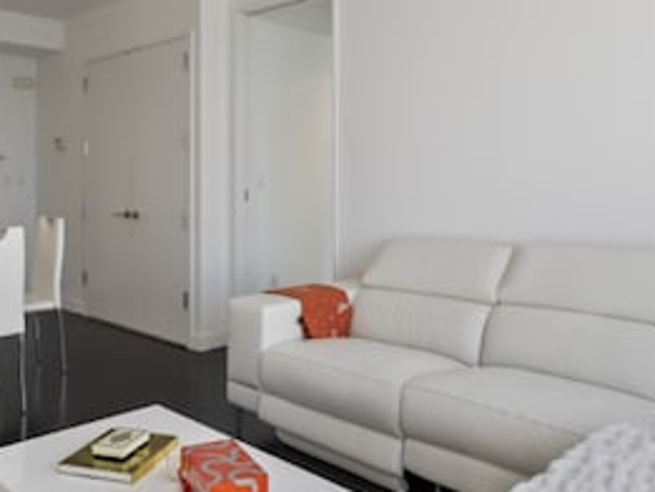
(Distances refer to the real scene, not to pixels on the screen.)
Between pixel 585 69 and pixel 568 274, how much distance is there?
3.08 feet

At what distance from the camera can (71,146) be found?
5849mm

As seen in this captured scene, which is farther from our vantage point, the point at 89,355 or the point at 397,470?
the point at 89,355

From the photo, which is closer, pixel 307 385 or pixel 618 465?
pixel 618 465

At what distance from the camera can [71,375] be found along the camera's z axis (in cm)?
406

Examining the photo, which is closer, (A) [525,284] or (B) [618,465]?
(B) [618,465]

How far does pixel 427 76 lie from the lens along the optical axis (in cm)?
357

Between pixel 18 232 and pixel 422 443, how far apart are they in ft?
7.23

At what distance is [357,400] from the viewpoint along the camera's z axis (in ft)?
8.61

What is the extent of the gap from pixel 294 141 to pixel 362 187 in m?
1.42

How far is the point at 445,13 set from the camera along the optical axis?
11.3ft

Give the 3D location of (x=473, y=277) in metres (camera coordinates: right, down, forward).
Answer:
(0.64, 0.12, 3.10)

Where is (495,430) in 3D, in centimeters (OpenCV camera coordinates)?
(52, 56, 225)

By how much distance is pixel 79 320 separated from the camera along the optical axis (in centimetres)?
568

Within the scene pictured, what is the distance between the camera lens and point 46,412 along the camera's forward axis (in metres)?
3.41

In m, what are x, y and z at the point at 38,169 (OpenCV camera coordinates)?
(-2.80, -0.76, 6.36)

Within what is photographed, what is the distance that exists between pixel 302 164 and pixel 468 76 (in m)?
2.10

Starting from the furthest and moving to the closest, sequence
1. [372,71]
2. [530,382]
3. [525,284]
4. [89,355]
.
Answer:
[89,355]
[372,71]
[525,284]
[530,382]

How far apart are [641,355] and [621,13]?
1441mm

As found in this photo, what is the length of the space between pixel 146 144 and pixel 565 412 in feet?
12.4

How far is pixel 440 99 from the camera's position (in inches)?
139

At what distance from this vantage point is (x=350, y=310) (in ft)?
10.8

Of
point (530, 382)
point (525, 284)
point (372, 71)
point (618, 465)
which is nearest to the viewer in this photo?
point (618, 465)
